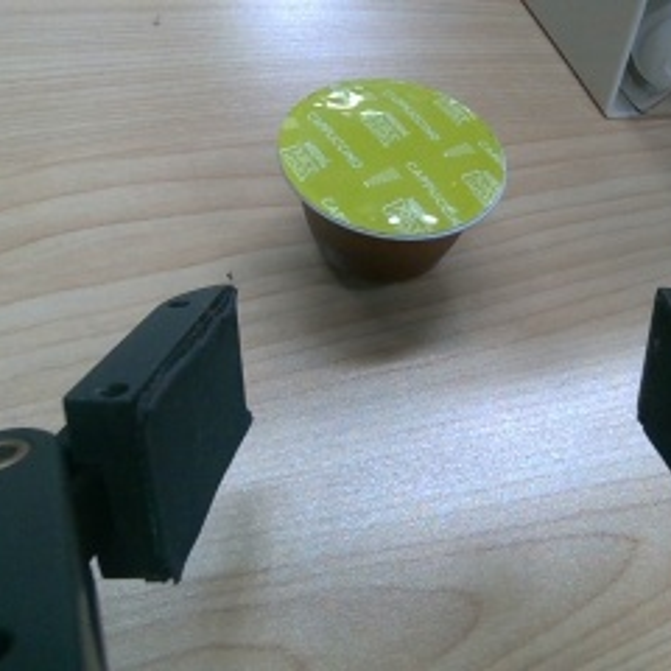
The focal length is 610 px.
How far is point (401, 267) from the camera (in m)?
0.151
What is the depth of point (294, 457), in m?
0.136
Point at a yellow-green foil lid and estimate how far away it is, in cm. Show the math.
Position in the image: (390, 152)
Opposite edges: (280, 159), (501, 159)
Size in pixels = 501 - 280 = 221 px
Actual size ≈ 5.2 cm
Distance = focal length * actual size / size in pixels = 610 * 5.2 / 221 = 14.4 cm
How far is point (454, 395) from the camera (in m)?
0.150
